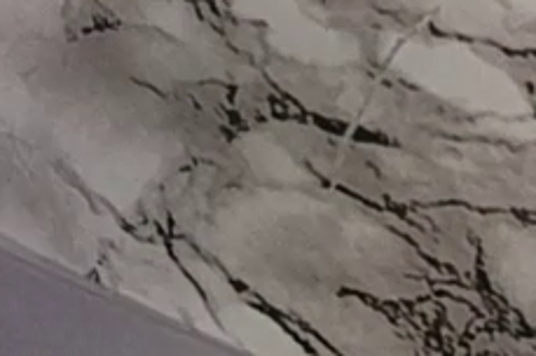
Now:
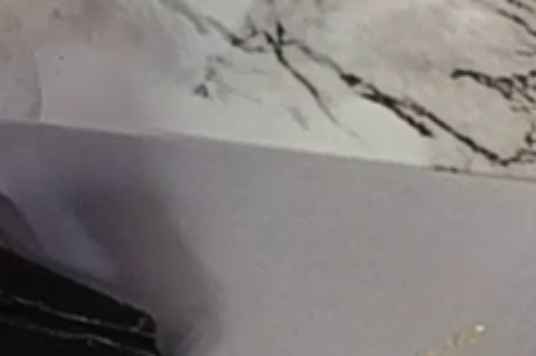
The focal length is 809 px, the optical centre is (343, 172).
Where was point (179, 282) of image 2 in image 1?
moved
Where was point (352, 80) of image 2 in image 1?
[239, 286]
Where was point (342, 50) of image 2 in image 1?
[231, 252]
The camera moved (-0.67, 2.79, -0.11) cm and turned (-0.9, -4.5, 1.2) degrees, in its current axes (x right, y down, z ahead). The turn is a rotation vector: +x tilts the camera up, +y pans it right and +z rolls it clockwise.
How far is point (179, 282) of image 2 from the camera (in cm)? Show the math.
In image 1: it moved, so can't triangulate
Estimated depth: about 12.0 cm
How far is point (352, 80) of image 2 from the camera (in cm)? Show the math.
In image 1: (239, 286)
Lens distortion: small
With the camera's turn undone = (239, 286) rotated by (0.9, 4.5, -1.2) degrees = (305, 274)
Parallax in y = 274 - 80 = 194 px
Pixels from centre = 274 - 172 = 102 px
Depth = (focal length * move down - pixels from centre * move ahead) / parallax = (809 * 2.79 - 102 * (-0.11)) / 194 = (2257.11 - (-11.22)) / 194 = 2268.33 / 194 = 11.7 cm
